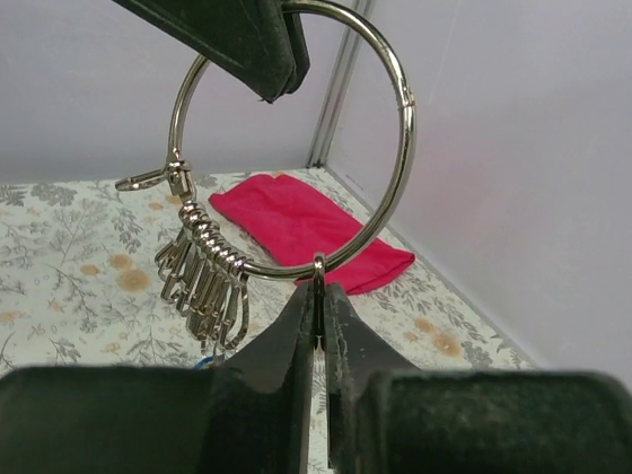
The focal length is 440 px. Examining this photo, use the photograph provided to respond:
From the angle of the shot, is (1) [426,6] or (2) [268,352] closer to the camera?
(2) [268,352]

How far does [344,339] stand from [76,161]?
792 mm

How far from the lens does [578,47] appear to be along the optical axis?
55.8 cm

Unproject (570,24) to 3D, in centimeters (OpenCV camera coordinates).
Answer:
(33.1, -27.6, 56.2)

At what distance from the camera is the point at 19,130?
0.679 m

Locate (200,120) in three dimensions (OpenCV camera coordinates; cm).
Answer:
(-21.5, -21.7, 82.4)

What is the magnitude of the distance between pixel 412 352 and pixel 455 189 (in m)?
0.298

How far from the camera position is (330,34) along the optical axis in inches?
33.77

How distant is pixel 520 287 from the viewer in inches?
26.41

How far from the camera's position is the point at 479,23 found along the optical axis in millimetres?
663

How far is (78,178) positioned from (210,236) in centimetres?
73.6

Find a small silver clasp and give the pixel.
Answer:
(318, 268)

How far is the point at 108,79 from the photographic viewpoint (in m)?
0.699

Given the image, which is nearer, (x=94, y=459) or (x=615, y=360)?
(x=94, y=459)

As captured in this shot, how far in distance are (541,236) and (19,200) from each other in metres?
0.748

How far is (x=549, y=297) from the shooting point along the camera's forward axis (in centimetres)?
63.7

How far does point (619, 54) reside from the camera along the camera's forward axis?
0.523 metres

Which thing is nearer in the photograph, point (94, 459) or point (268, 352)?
point (94, 459)
